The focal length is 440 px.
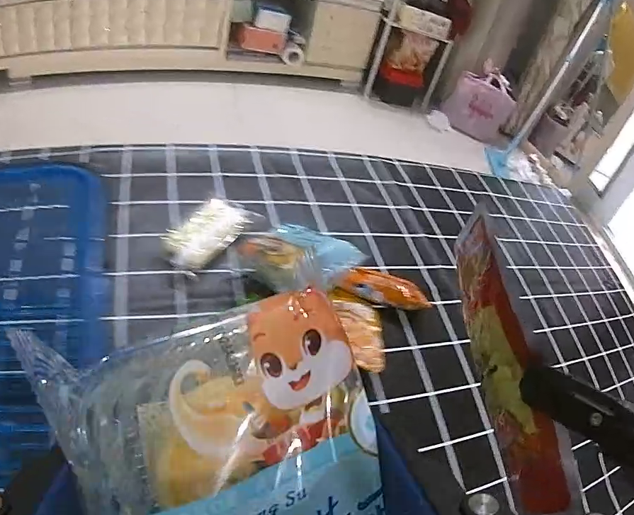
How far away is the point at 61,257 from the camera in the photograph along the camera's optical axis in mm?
340

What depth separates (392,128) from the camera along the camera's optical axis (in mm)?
1639

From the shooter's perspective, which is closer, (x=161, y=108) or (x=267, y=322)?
(x=267, y=322)

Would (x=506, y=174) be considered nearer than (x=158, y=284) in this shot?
No

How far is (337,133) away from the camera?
1489 mm

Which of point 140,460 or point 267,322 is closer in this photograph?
point 140,460

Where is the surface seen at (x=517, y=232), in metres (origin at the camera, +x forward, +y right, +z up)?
(0.583, 0.293, 0.041)

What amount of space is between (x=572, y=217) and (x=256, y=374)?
780 millimetres

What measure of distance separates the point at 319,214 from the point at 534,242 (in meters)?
0.339

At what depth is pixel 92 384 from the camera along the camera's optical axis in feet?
0.250

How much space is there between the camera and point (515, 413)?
16.0 cm

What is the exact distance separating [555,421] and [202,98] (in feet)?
4.951

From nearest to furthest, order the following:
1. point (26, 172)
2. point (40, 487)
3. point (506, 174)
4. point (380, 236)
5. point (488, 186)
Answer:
1. point (40, 487)
2. point (26, 172)
3. point (380, 236)
4. point (488, 186)
5. point (506, 174)

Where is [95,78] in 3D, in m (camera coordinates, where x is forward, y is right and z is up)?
(1.381, -0.793, 0.698)

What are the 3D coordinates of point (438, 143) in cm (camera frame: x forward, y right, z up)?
(168.3, 50.6, 46.3)

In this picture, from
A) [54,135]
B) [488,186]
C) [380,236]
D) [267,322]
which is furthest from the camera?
[54,135]

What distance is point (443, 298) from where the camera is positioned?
44.5 centimetres

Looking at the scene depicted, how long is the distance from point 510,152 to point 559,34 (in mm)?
650

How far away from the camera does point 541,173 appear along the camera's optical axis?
1.795 meters

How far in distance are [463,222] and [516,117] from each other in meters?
1.670

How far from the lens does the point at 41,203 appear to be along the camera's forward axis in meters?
0.375

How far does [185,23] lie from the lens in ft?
4.450

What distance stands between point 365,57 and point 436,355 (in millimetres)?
1602
